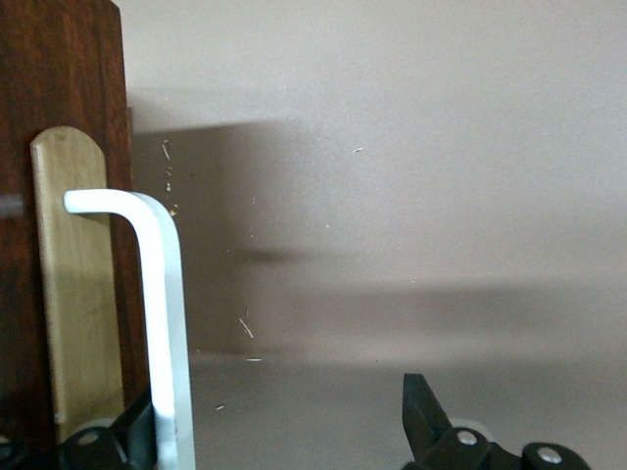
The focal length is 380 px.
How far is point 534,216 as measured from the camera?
24.1cm

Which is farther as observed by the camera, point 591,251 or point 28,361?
point 591,251

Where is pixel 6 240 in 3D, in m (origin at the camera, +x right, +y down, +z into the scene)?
(-0.096, 0.000, 0.117)

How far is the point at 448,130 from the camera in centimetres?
24.5

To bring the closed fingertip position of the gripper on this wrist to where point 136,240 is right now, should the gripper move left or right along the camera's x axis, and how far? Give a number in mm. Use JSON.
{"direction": "left", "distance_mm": 66}

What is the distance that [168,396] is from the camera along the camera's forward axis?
4.79 inches

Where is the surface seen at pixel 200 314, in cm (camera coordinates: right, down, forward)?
(-8.6, 5.6, 28.0)

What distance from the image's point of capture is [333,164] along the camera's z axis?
10.14 inches

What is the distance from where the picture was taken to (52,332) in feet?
0.408

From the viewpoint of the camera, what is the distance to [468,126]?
0.796 feet

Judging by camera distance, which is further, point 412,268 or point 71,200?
point 412,268

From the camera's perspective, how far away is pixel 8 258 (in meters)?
0.117

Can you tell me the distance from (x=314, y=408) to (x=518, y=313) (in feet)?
0.506

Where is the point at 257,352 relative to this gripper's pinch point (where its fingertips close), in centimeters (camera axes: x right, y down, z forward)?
(-3.3, 2.1, 11.2)

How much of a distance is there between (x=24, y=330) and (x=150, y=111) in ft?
0.654

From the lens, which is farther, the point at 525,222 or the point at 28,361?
the point at 525,222

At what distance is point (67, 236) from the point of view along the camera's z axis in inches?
5.12

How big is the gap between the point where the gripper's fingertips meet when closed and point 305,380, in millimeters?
115

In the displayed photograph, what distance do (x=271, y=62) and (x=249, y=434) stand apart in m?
0.269

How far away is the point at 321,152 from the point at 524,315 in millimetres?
172

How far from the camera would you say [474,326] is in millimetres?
251

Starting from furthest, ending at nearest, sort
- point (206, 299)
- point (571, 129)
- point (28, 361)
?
point (206, 299) > point (571, 129) > point (28, 361)

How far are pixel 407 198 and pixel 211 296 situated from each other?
0.511ft

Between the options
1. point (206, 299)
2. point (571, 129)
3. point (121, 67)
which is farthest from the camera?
point (206, 299)

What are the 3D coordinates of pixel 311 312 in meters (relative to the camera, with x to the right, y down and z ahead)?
(-0.004, 0.052, 0.268)

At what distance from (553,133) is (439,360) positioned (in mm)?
163

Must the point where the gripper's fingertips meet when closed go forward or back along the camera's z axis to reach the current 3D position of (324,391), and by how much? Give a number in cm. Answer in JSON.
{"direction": "forward", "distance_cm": 10.6}
